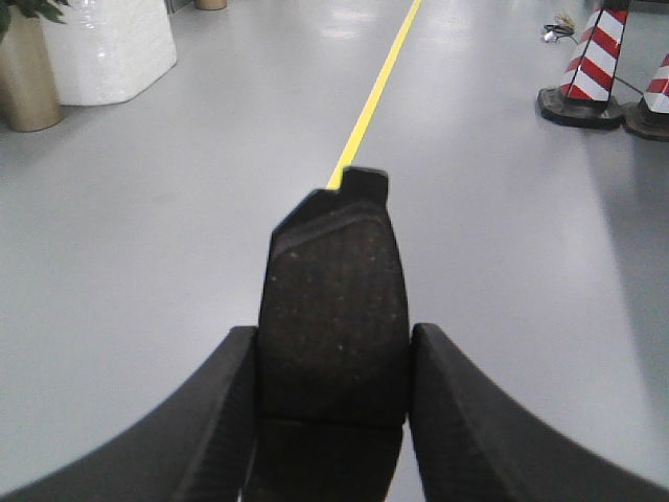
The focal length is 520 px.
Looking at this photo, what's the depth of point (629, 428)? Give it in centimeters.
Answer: 120.6 cm
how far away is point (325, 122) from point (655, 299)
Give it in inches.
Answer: 59.7 in
